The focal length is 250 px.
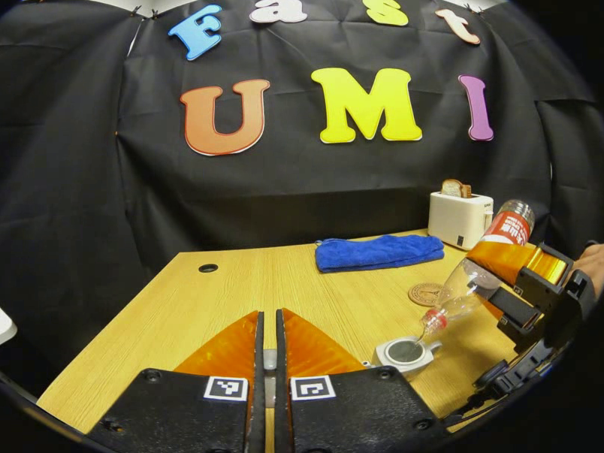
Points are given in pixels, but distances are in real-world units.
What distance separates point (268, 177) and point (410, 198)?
0.485 m

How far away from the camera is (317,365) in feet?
0.257

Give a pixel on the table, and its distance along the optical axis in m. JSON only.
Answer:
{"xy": [215, 300], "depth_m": 0.438}

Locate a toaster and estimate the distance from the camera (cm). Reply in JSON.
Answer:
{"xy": [460, 218], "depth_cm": 58.7}

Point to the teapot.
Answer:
(404, 351)

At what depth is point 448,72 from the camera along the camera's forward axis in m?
0.616

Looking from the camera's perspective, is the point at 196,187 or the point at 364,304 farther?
the point at 196,187

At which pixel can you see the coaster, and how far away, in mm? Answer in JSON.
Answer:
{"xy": [426, 293], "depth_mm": 425}

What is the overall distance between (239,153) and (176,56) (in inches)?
22.26

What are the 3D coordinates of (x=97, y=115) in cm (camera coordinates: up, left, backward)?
(42.3, 68.1, -50.2)

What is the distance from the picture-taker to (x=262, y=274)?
1.859 ft

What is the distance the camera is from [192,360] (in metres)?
0.075

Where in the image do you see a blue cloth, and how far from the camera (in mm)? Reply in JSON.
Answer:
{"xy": [379, 251], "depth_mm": 596}

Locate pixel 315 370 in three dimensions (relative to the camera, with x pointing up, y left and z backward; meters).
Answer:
(-0.061, -0.007, -0.075)

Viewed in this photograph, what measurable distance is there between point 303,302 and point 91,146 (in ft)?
2.662

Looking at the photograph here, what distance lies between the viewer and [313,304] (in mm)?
432

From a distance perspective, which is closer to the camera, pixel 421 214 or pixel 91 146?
pixel 91 146

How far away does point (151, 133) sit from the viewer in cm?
65.0

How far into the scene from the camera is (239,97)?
2.230 ft

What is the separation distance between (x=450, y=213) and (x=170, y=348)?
0.770m

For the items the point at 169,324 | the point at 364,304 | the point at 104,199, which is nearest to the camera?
the point at 169,324

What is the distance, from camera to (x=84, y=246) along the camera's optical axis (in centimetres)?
50.2
